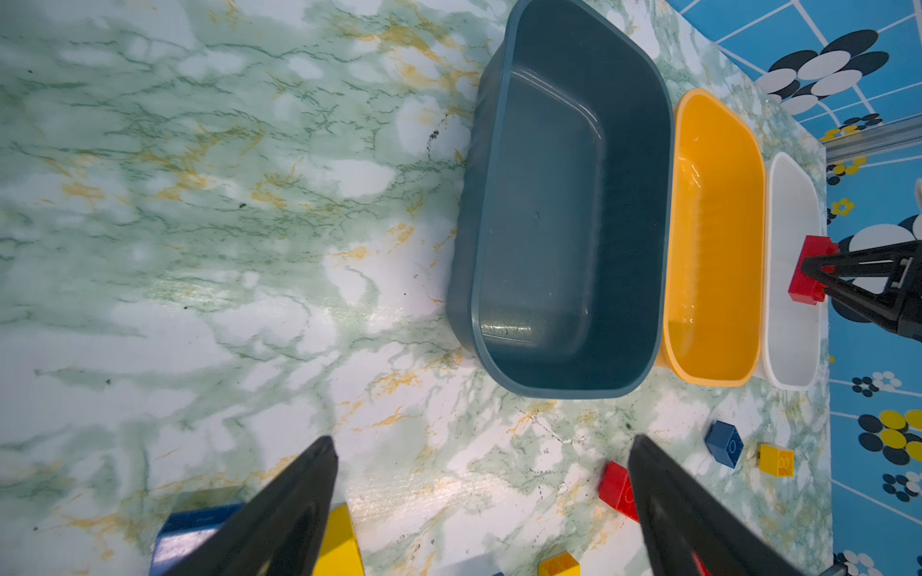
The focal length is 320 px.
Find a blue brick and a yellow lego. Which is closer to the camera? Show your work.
Blue brick: at (725, 442), depth ≈ 36.6 cm
Yellow lego: at (776, 459), depth ≈ 42.4 cm
Depths: 36.6 < 42.4
Closer to the camera: blue brick
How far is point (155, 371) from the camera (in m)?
0.158
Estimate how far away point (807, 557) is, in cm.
50.0
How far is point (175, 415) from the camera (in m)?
0.161
